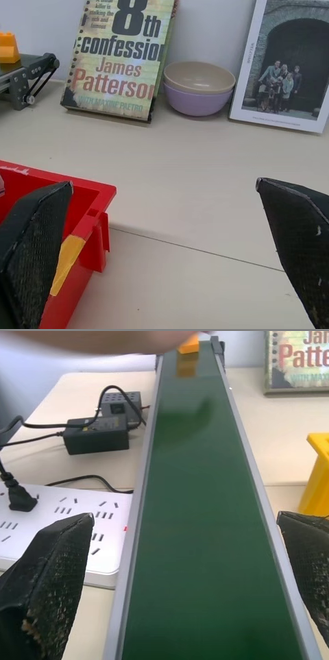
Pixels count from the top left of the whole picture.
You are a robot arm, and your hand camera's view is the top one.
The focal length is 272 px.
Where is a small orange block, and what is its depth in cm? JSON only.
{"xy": [6, 48], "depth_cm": 52.3}
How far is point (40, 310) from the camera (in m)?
0.072
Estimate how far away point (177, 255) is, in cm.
26.8
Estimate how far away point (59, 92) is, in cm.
59.8
